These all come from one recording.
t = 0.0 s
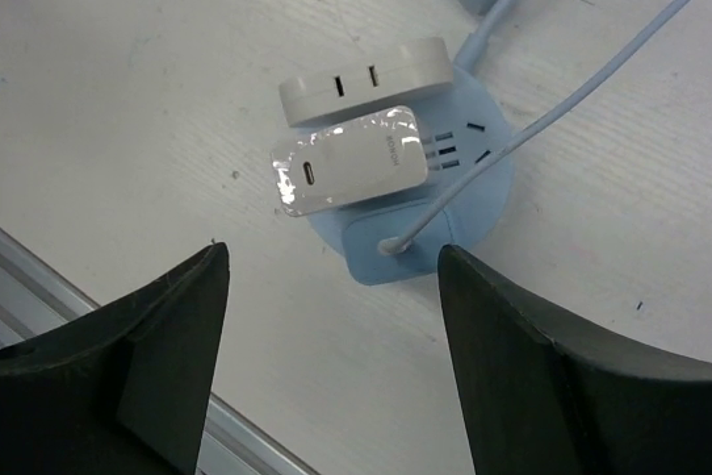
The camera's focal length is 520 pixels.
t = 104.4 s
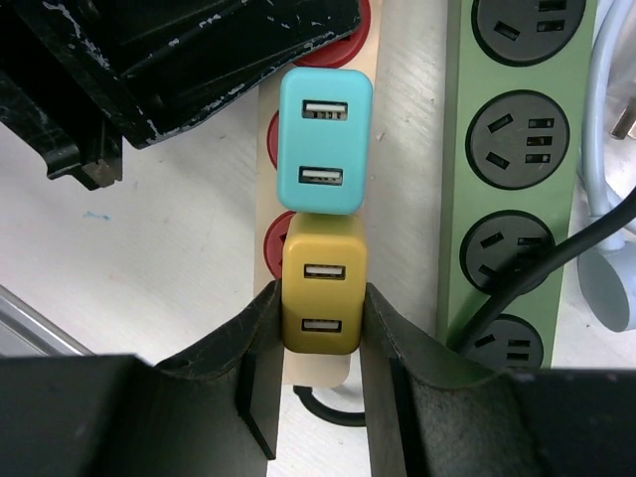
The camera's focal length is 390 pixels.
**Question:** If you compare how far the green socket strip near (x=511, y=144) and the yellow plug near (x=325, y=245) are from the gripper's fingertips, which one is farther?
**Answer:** The green socket strip

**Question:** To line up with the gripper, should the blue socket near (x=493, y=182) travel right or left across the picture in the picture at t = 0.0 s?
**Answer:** Left

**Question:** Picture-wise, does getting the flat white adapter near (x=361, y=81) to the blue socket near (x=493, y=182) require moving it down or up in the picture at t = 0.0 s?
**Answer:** Down

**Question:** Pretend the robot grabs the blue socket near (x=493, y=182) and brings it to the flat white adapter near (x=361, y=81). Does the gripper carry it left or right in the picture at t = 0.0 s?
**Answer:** Left

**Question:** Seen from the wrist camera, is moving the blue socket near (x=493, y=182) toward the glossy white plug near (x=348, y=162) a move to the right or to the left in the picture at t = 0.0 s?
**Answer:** Left

